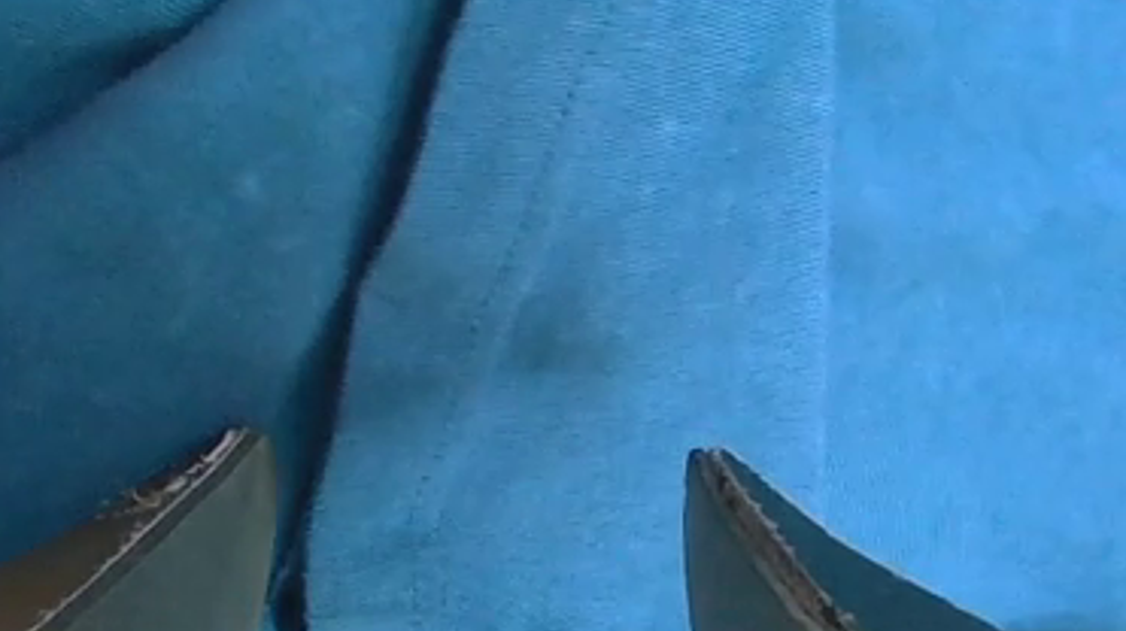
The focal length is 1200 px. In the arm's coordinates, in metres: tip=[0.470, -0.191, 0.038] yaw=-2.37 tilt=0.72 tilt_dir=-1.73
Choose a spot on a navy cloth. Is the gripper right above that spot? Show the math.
Navy cloth: at (514, 47)
Going straight down, the gripper lands at: (429, 432)
Offset right in the image: about 0.014 m
Offset up in the image: about 0.049 m
Image right, in the arm's axes = (cos(yaw), sin(yaw)) = (cos(-2.37), sin(-2.37)) = (-0.717, -0.697)
Image up, in the arm's axes = (-sin(yaw), cos(yaw)) = (0.697, -0.717)
Move = offset right * image right + offset up * image up = 0.014 * (-0.717, -0.697) + 0.049 * (0.697, -0.717) = (0.024, -0.045) m
Goal = tip + move = (0.470, -0.191) + (0.024, -0.045) = (0.494, -0.236) m
Distance to move = sqrt(0.024^2 + (-0.045)^2) = 0.051 m
Lined up (within 0.02 m)? 0.051 >= 0.02, so no
